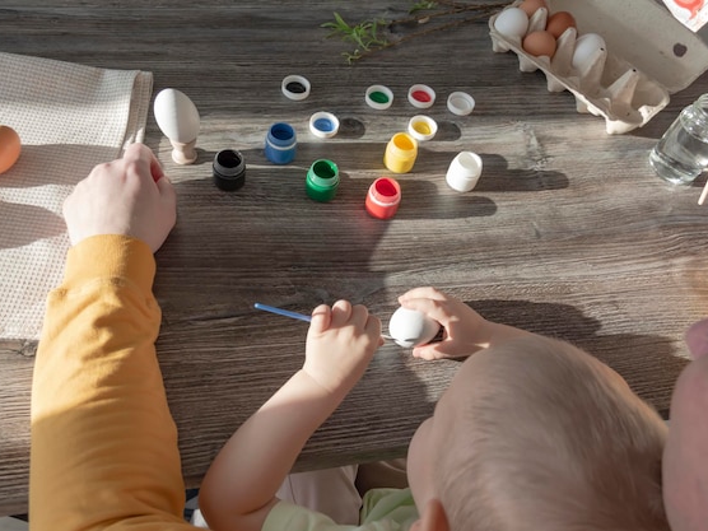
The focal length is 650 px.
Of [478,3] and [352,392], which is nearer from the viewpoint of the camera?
[352,392]

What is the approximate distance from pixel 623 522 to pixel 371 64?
77cm

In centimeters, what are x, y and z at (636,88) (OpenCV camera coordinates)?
(45, -28, 104)

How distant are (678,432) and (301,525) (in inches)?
15.9

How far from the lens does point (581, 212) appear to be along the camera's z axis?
91 cm

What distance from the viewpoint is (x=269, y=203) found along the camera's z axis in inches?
32.8

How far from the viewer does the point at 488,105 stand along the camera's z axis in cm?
101

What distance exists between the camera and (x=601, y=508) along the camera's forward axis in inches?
17.9

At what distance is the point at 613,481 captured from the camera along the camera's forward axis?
18.7 inches

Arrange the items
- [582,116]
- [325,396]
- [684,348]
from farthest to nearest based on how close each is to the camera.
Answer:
[582,116]
[684,348]
[325,396]

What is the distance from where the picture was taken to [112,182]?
76 centimetres

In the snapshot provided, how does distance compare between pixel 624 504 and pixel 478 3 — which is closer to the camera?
pixel 624 504

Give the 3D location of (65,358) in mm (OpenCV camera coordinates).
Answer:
(-285, 92, 635)

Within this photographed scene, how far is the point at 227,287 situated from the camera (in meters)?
0.75

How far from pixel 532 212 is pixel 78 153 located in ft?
2.00

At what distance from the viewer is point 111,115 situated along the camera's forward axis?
0.86 metres

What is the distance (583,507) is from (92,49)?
0.87 metres

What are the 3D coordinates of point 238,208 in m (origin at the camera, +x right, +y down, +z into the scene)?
(-0.15, -0.07, 0.82)

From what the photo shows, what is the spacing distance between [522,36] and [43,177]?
2.45 feet

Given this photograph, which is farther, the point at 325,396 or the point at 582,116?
the point at 582,116

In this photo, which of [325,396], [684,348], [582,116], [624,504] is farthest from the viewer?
[582,116]

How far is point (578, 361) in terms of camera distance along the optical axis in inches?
21.8

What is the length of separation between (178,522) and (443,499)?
0.82 feet
